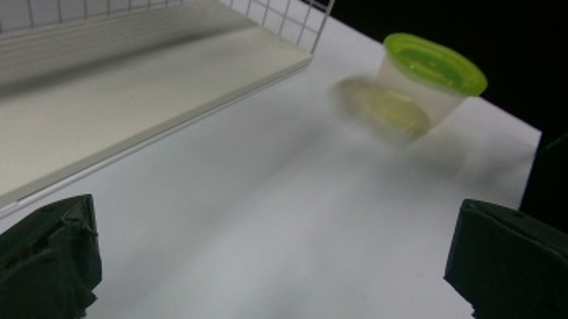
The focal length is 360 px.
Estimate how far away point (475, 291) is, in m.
0.080
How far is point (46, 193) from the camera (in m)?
0.210
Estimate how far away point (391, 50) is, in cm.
34.4
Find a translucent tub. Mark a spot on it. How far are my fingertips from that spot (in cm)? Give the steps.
Where the fingertips would meet: pixel (270, 221), depth ≈ 11.4 cm
Translucent tub: pixel (416, 99), depth ≈ 34.1 cm
Forward = object depth − fingertip depth = 34.1 − 11.4 = 22.7 cm
Right of the fingertips ≈ 16.0 cm
Down from the fingertips ≈ -10.2 cm
Distance = √(forward² + right² + down²) = √(22.7² + 16.0² + (-10.2)²) = 29.6 cm
